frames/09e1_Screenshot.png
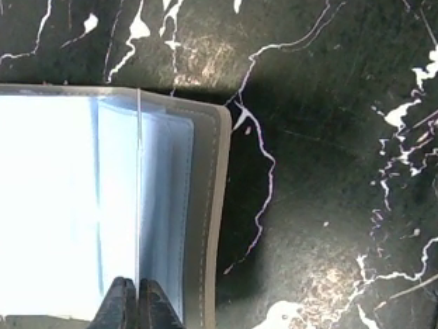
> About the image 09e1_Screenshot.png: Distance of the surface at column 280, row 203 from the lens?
21.0 centimeters.
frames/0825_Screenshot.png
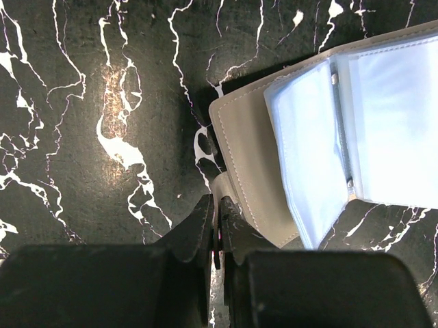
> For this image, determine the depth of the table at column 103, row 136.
15.0 centimeters.
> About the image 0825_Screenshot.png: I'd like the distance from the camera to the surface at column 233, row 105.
14.2 centimeters.
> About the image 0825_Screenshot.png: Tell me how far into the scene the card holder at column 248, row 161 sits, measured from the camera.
14.8 centimeters.
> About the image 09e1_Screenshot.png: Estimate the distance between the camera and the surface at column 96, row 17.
21.7 centimeters.
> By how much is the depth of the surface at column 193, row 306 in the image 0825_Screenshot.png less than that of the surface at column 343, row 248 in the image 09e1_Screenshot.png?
14.5 centimeters.
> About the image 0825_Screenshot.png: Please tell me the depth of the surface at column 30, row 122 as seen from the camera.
14.2 centimeters.
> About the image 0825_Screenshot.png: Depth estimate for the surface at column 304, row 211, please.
14.5 centimeters.
